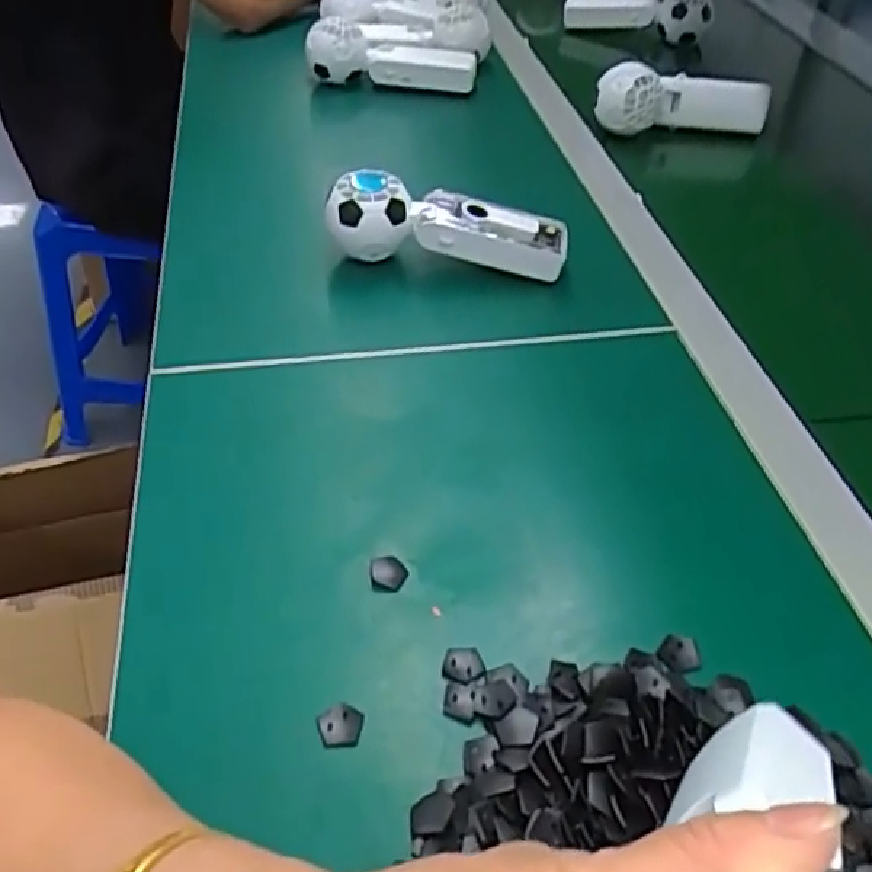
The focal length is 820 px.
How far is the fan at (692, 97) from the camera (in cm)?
79.2
